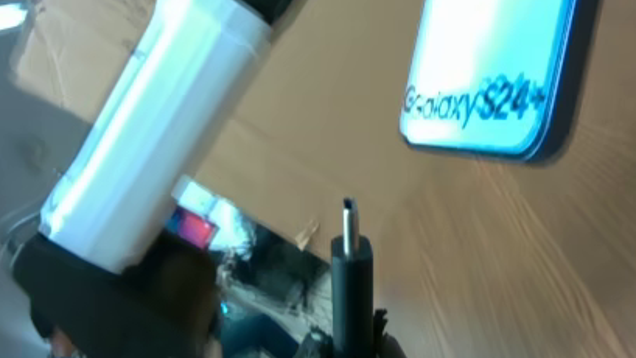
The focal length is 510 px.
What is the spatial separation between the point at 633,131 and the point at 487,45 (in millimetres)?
419

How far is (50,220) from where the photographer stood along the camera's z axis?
0.311 m

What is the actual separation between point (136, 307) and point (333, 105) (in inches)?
23.13

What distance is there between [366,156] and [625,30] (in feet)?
1.459

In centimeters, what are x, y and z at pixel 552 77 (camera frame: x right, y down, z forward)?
(4.6, -2.0, 9.5)

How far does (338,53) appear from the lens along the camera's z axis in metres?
0.805

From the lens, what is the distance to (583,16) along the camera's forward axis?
96 millimetres

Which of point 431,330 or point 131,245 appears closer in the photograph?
point 131,245

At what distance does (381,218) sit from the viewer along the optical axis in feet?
3.038

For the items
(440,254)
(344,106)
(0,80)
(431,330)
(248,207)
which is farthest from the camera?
(0,80)

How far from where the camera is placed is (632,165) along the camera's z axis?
0.434 m

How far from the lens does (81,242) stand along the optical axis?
1.006 feet

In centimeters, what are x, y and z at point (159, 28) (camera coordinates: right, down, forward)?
(-8.5, -8.1, 28.1)

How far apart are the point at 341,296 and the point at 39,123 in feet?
13.775

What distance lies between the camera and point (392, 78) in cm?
81.1

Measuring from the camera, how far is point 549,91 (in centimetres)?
9.5

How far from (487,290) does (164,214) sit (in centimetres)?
37.0

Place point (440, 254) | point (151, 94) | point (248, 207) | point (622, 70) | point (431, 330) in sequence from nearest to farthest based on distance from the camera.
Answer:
point (151, 94)
point (622, 70)
point (431, 330)
point (440, 254)
point (248, 207)

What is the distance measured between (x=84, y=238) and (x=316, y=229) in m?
0.663

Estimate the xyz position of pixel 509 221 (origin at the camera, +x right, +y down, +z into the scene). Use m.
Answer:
(0.223, 0.050, 0.569)

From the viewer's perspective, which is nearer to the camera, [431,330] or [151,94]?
[151,94]

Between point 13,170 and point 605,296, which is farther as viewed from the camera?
point 13,170

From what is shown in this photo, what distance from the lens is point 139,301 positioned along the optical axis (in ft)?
1.030
